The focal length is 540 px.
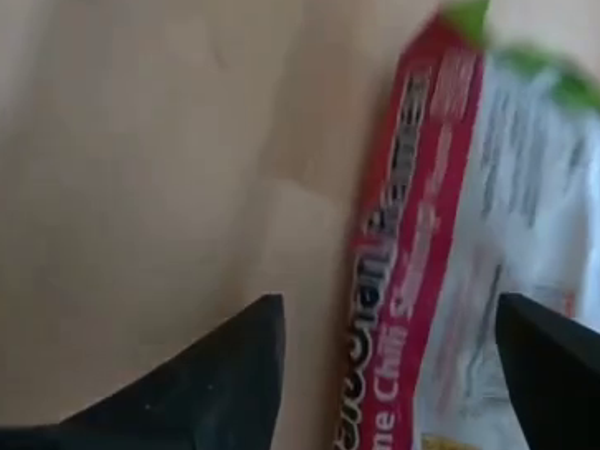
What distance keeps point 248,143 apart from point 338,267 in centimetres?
3.5

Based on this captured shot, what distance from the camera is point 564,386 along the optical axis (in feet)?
0.251

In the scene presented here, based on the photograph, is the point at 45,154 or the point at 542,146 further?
the point at 542,146

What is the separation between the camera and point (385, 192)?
111 millimetres

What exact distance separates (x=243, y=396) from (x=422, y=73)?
73 mm

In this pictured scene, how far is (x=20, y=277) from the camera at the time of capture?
3.44 inches

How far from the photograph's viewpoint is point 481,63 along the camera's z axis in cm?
10.4

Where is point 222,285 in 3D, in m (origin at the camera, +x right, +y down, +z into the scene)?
(-0.015, 0.012, 0.106)

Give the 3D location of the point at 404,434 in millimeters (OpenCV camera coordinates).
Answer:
(22, 44, 110)

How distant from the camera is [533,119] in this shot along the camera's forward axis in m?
0.109

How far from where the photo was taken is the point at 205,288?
0.104 m

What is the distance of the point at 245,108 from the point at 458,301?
58 mm

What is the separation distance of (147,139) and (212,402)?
0.167 feet

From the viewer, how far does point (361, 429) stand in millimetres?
112

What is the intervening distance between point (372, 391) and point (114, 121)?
7.2 cm

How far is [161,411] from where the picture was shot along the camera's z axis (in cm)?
6.2

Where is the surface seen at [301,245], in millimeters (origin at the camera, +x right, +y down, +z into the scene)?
(1, 4, 116)

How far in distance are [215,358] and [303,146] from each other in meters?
0.053

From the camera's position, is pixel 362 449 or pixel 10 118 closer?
pixel 10 118

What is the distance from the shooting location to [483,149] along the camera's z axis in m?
0.105

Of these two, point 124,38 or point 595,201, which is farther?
point 595,201
